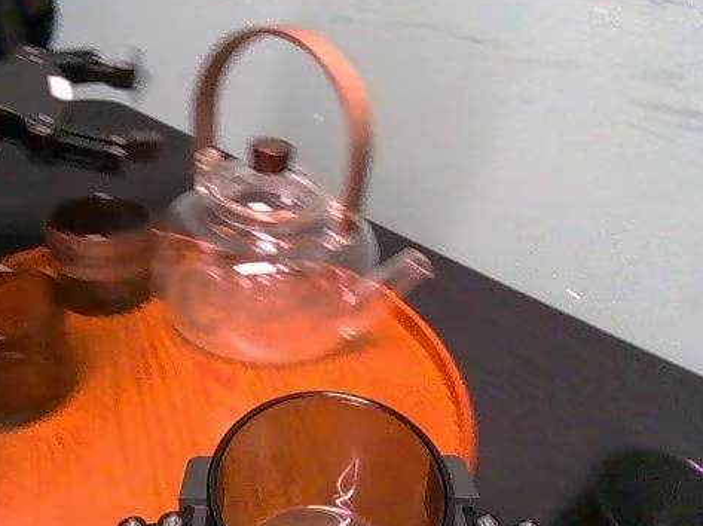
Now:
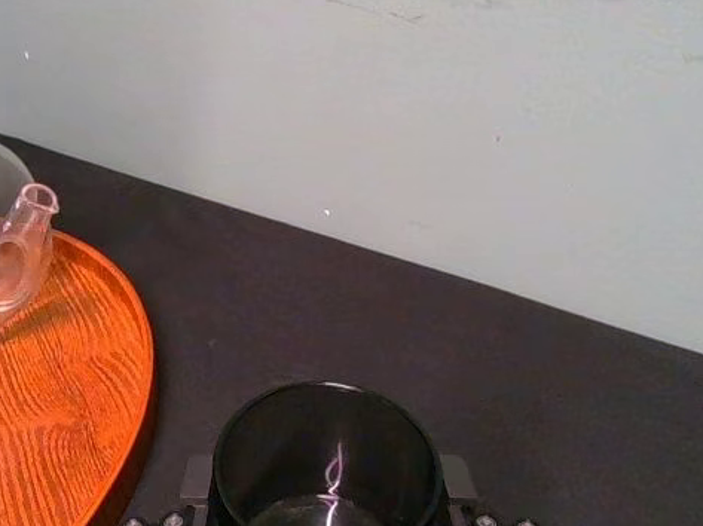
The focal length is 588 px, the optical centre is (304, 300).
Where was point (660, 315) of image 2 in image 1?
out of view
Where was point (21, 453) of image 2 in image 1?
hidden
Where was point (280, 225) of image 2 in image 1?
[528, 298]
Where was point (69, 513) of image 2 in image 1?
hidden
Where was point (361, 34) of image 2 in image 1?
[652, 156]
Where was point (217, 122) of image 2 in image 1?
[489, 203]
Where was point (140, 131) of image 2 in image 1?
[410, 198]
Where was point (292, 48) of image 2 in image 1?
[580, 156]
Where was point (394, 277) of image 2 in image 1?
[640, 363]
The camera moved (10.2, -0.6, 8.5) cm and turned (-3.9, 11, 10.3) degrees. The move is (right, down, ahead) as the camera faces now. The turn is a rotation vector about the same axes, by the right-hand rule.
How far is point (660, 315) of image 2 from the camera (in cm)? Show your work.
Match in image 1: out of view, so can't triangulate
Estimated depth ≈ 32.9 cm
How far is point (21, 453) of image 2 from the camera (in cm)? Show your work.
Match in image 1: hidden, so can't triangulate
Estimated depth ≈ 23.6 cm
